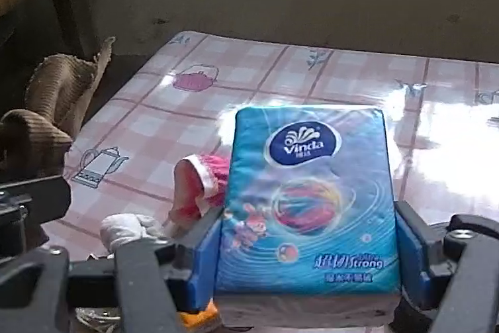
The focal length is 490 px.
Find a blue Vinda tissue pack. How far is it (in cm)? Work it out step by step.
Pixel: (308, 253)
Edge pixels: (224, 216), (394, 216)
Size in the image = 394 - 224 = 170 px
Actual size ≈ 4.2 cm
Depth = focal length · actual size / size in the image = 490 · 4.2 / 170 = 12.1 cm
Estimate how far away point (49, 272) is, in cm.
7.6
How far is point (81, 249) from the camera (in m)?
0.38
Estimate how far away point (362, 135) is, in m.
0.14
